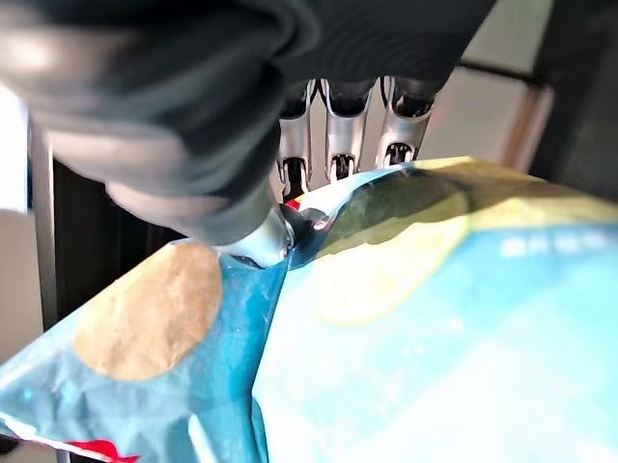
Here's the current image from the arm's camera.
Question: What is the distance between the camera and the spot at pixel 275,130?
A: 7.0 centimeters
B: 10.4 centimeters
C: 4.7 centimeters
Answer: A

Question: How far is it from the spot at pixel 378,430 over to the spot at pixel 238,121?
A: 30.0 centimeters
B: 8.8 centimeters
C: 55.5 centimeters
D: 16.2 centimeters
Answer: B

Question: How much distance separates the camera from the spot at pixel 238,121?
A: 5.8 centimeters
B: 3.5 centimeters
Answer: A

Question: How much extra distance from the camera does the spot at pixel 438,185 have compared with the spot at pixel 378,430? Answer in centimetres.
Answer: 2.3 centimeters

Question: Is the spot at pixel 533,224 more distant from the camera than 5 centimeters?
A: Yes
B: No
Answer: A

